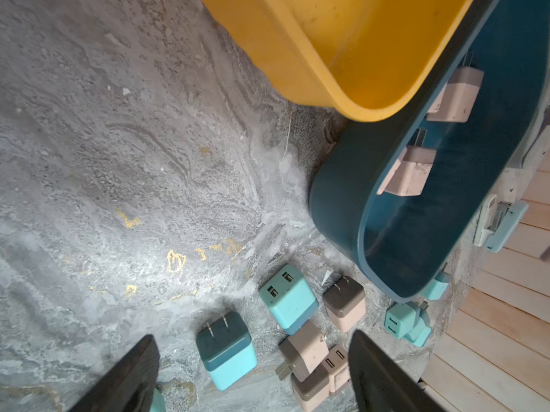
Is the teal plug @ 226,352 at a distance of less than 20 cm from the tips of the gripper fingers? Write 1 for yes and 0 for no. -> 1
